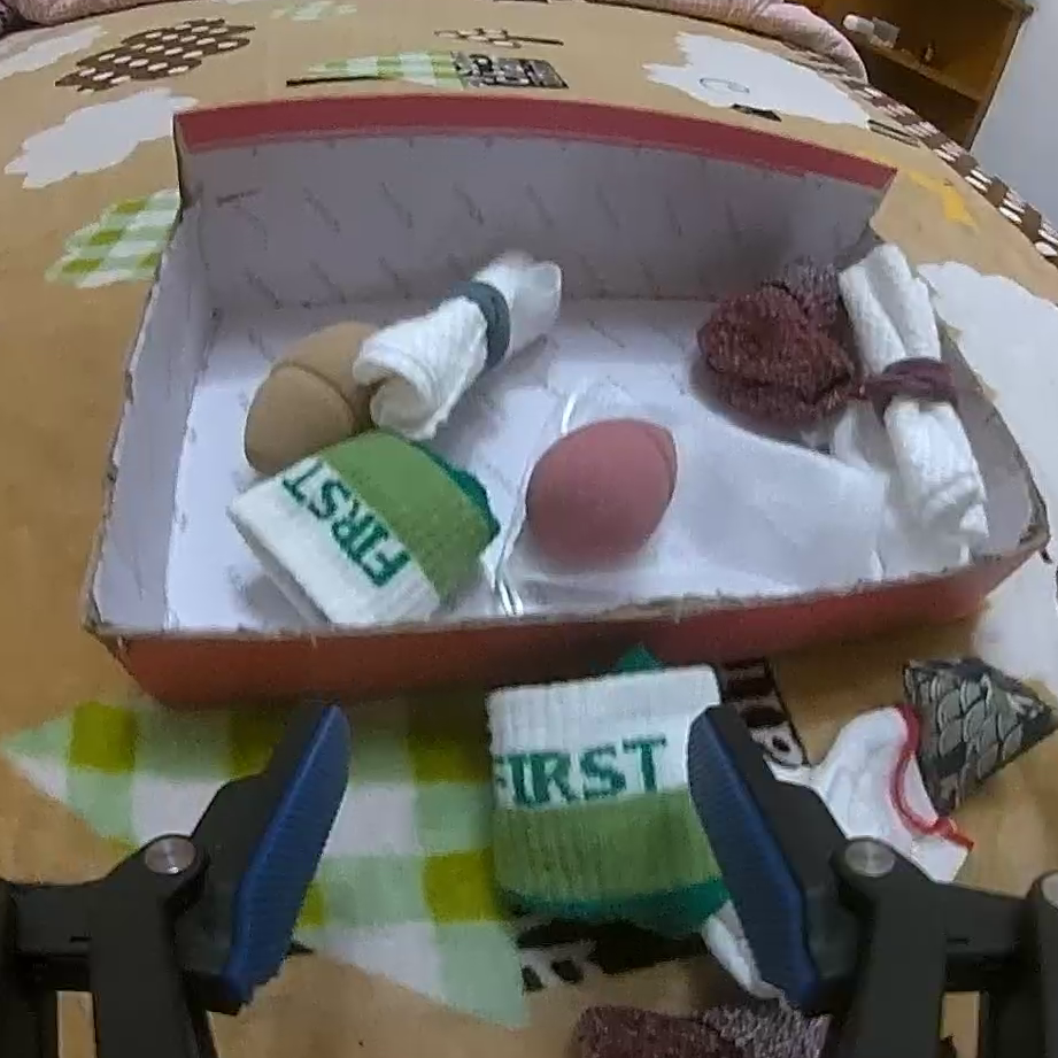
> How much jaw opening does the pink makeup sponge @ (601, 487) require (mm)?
Side to side, the width of the pink makeup sponge @ (601, 487) is about 43 millimeters.
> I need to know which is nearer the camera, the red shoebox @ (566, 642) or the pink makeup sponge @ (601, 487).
Looking at the red shoebox @ (566, 642) and the pink makeup sponge @ (601, 487), what sits nearer the lens is the red shoebox.
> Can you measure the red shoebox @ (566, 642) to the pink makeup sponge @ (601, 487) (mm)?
Measured in 3D, the distance from the red shoebox @ (566, 642) to the pink makeup sponge @ (601, 487) is 49 millimeters.
